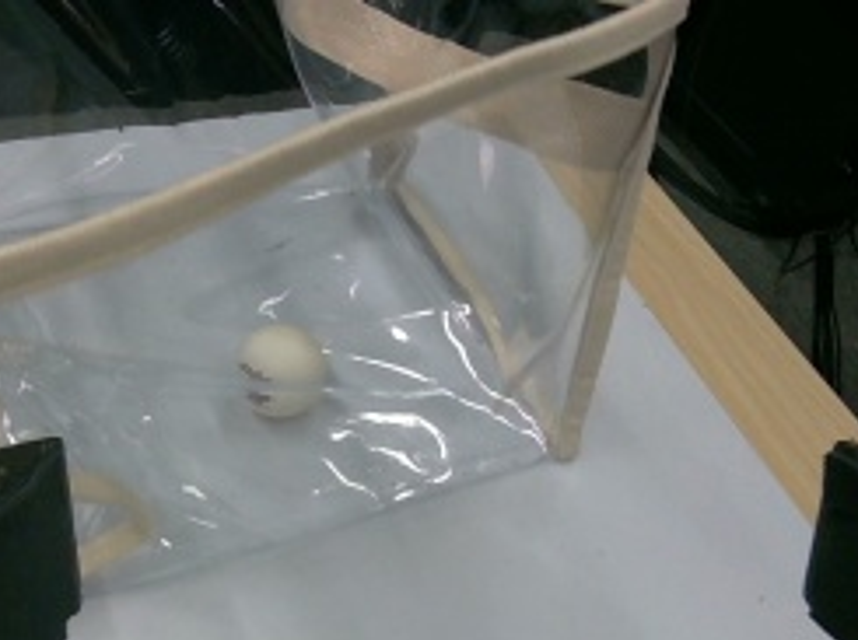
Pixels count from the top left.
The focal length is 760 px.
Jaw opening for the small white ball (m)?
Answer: 0.037
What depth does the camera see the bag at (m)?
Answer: 0.384
